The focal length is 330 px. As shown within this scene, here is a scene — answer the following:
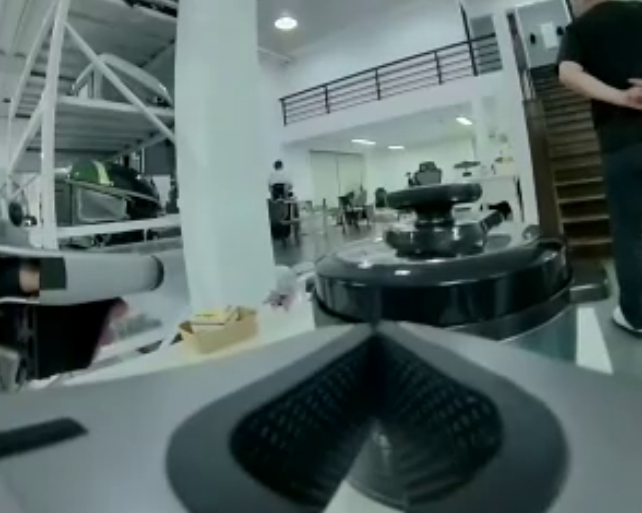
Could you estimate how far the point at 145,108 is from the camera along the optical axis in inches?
42.12

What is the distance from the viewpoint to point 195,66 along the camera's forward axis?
3.364 ft

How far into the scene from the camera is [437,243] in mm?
260

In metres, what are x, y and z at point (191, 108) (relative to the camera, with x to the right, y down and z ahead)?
(-0.479, -0.501, 1.069)

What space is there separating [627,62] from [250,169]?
1.516 metres

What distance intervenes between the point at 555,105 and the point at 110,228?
5022 mm

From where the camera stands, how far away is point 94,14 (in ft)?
3.198

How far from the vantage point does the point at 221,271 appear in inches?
45.11

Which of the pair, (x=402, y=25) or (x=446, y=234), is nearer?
(x=446, y=234)

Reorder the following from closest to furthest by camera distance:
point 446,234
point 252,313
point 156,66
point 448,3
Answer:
1. point 446,234
2. point 252,313
3. point 156,66
4. point 448,3

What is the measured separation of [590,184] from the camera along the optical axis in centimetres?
239.8

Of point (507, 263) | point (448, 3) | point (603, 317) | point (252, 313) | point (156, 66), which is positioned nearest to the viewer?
point (507, 263)

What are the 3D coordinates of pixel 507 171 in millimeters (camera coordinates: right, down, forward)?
(1535, -643, 2371)

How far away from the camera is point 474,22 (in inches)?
204.83

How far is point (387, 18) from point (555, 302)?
7895mm

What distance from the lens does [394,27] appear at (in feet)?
19.425

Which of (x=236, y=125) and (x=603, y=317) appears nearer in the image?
(x=236, y=125)

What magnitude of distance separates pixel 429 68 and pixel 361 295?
6998 mm

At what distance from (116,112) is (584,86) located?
1.760 metres

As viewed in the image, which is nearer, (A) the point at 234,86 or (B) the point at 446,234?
(B) the point at 446,234

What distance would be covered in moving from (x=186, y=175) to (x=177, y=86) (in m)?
0.349

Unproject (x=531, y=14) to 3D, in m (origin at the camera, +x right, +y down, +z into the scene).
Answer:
(4.626, -5.139, 4.955)

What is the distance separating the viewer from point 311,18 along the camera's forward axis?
6.326 m
